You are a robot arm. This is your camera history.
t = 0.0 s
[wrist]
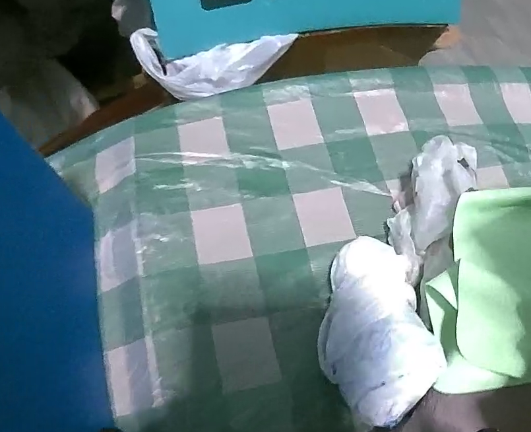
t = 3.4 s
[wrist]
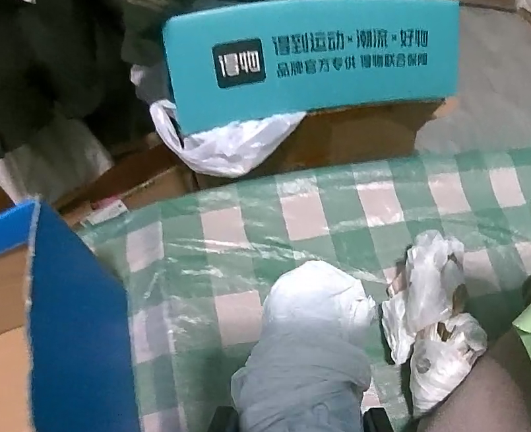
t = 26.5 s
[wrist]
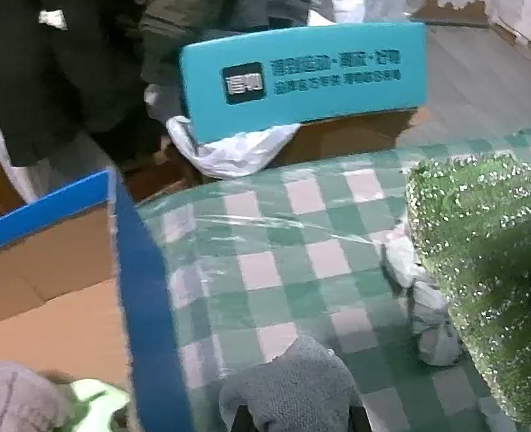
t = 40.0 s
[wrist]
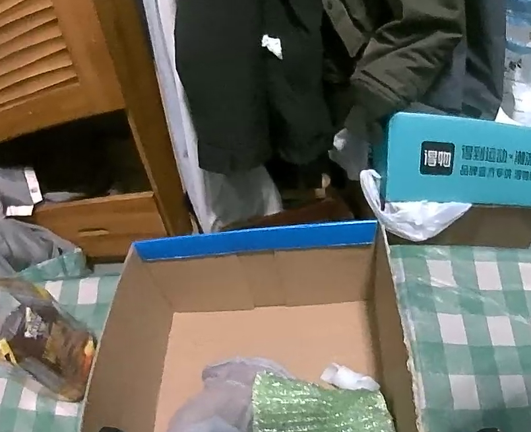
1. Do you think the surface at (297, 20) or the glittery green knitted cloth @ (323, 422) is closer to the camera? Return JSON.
{"result": "glittery green knitted cloth @ (323, 422)"}
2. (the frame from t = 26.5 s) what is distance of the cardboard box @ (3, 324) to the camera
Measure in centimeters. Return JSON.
{"result_cm": 33.4}
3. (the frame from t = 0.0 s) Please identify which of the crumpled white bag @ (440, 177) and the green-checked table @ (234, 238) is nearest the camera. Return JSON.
{"result": "crumpled white bag"}
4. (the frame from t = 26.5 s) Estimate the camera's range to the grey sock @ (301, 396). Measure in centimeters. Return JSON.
{"result_cm": 9.6}
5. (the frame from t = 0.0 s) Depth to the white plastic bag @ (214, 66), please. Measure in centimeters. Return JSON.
{"result_cm": 40.3}
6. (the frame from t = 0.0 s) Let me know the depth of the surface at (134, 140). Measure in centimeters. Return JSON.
{"result_cm": 26.0}
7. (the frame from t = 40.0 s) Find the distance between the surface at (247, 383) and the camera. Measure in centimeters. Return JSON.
{"result_cm": 28.3}
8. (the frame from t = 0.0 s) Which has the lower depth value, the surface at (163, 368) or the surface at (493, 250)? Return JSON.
{"result": "surface at (493, 250)"}
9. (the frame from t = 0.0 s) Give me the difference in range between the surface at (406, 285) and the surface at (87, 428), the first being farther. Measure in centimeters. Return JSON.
{"result_cm": 3.0}
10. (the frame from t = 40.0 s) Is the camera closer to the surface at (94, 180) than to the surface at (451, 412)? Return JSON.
{"result": false}
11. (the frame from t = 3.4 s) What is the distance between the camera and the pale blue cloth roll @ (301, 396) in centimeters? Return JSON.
{"result_cm": 9.8}
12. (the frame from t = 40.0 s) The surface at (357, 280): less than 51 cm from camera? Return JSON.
{"result": true}
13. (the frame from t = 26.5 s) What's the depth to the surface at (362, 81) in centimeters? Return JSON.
{"result_cm": 54.2}
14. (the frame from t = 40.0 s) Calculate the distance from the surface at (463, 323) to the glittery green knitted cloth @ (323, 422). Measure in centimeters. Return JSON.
{"result_cm": 20.7}
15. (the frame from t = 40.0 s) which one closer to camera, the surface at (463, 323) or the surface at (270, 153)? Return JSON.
{"result": "surface at (463, 323)"}
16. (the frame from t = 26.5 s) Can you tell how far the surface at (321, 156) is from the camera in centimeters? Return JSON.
{"result_cm": 62.5}
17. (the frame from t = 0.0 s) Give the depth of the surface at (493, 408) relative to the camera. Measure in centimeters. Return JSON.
{"result_cm": 12.6}
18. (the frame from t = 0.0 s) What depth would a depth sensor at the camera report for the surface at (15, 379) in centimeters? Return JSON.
{"result_cm": 11.6}
